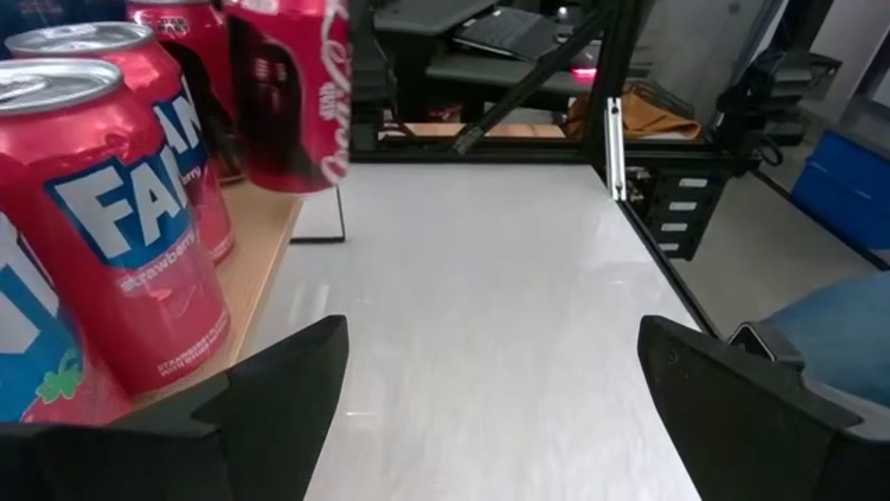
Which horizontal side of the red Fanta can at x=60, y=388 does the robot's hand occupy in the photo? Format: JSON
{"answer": "right"}
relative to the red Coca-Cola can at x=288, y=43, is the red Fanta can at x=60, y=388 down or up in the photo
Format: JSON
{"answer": "down"}
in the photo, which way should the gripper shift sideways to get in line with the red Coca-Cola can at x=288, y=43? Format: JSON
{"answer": "left"}
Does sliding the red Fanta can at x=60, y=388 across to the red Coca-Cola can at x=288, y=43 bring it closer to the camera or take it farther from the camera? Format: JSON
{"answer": "farther"}
